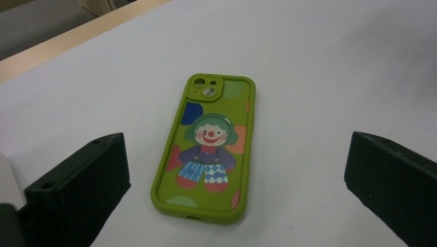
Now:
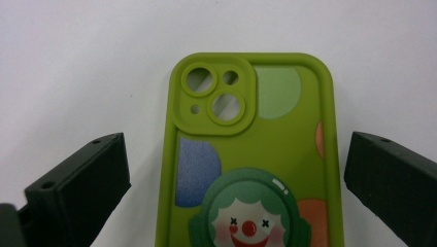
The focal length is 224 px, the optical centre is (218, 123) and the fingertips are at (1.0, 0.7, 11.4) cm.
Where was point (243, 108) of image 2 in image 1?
[216, 92]
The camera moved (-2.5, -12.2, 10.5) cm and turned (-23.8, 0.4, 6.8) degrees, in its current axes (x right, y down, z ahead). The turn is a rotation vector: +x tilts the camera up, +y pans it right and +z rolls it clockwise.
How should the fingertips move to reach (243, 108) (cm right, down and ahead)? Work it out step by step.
Match in image 1: (216, 92)
Lens distortion: small
Corrected for the turn = (216, 92) rotated by (23.8, -0.4, -6.8) degrees = (204, -14)
Disparity in y = -14 − 108 = -122 px
Pixels from centre = -14 − 123 = -137 px
Depth = (focal length × move down − pixels from centre × move ahead) / disparity = (224 × (-12.2) − (-137) × 10.5) / (-122) = (-2732.8 − (-1438.5)) / (-122) = -1294.3 / (-122) = 10.6 cm
Right of the camera = (x − centre x) × depth / focal length = (243 − 218) × 10.6 / 224 = 1.2 cm
Down from the camera = (y − centre y) × depth / focal length = (108 − 123) × 10.6 / 224 = -0.7 cm
Offset = (right, down, depth) − fingertips = (1.2, -0.7, 10.6) − (1.0, 0.7, 11.4) = (0.2, -1.4, -0.8) cm
Would the fingertips close on that exact spot? maybe
